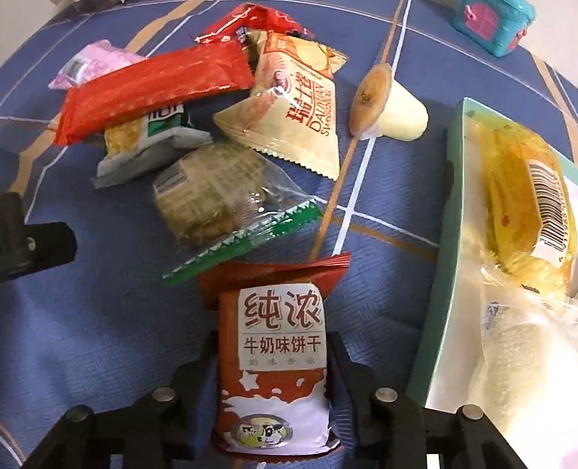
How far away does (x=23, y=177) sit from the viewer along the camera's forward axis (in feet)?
0.52

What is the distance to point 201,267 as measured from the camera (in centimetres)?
10.9

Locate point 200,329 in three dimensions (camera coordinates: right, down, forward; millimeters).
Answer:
(-39, 41, 121)

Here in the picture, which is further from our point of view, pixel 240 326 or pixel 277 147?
pixel 277 147

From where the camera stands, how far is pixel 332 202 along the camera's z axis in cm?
14.7

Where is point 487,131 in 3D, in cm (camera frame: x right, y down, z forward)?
(11.6, -6.3, 13.8)

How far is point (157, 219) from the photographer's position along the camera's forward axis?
0.14 metres

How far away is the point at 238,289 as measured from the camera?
104 mm

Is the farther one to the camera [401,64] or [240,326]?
[401,64]

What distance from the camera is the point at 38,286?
0.13m

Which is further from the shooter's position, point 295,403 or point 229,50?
point 229,50

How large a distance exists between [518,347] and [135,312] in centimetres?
19.5

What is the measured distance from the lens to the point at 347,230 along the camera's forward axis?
0.464 ft

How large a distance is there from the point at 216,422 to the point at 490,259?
150 mm

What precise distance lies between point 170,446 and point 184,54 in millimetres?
193

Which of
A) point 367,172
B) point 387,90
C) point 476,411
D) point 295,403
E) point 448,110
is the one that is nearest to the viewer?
point 476,411

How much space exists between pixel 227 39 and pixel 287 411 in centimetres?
20.5

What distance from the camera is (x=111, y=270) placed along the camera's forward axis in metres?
0.13

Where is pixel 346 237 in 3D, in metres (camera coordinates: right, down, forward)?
(0.027, 0.001, 0.140)

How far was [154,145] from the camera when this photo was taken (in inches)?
5.27

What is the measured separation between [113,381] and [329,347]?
102mm

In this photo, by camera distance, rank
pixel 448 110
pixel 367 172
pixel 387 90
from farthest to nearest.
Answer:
pixel 448 110 → pixel 367 172 → pixel 387 90

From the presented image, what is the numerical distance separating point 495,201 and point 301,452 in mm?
152
